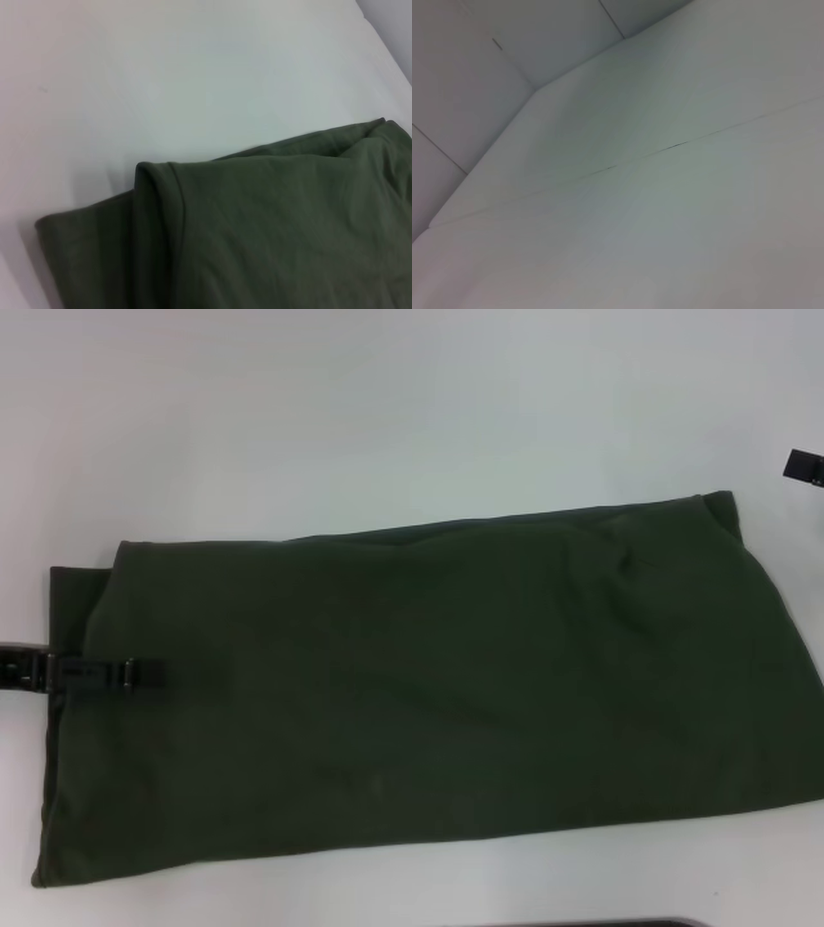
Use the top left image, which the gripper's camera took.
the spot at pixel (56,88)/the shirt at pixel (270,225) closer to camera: The spot at pixel (56,88)
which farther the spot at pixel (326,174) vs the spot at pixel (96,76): The spot at pixel (326,174)
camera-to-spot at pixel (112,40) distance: 26.8 cm
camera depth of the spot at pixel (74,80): 22.8 cm
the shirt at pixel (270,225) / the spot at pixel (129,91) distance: 13.0 cm
